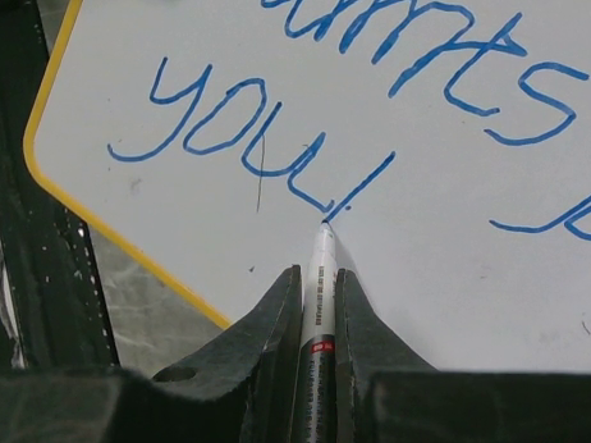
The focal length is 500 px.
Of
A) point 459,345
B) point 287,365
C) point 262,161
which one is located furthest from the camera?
point 262,161

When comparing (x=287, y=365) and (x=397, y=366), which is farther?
(x=287, y=365)

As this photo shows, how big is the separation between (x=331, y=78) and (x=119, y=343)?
287 mm

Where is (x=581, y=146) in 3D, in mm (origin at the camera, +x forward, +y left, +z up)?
(148, -88, 23)

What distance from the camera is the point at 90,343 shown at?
0.383 metres

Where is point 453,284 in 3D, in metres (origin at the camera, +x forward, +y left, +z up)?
(0.170, -0.055, -0.022)

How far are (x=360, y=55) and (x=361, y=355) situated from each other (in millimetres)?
120

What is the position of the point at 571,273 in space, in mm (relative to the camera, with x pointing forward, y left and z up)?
(154, -88, -17)

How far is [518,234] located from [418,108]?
5.4 cm

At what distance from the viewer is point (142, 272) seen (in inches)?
15.53

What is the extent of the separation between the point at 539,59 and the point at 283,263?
0.114m

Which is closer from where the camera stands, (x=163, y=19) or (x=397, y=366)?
(x=397, y=366)

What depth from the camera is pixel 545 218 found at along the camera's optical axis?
15.5 centimetres

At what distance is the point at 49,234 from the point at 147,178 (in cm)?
22.7

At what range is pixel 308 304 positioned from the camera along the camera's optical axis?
0.446 ft

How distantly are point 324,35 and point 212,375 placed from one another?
0.136 meters

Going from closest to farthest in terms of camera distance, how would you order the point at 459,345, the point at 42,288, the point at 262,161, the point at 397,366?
the point at 397,366
the point at 459,345
the point at 262,161
the point at 42,288

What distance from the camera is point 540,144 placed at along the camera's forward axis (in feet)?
0.502

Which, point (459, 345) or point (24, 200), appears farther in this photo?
point (24, 200)

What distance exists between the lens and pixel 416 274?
175 millimetres

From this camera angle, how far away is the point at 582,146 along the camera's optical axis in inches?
5.83

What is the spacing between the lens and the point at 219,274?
0.209 meters

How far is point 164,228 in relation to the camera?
0.714 ft
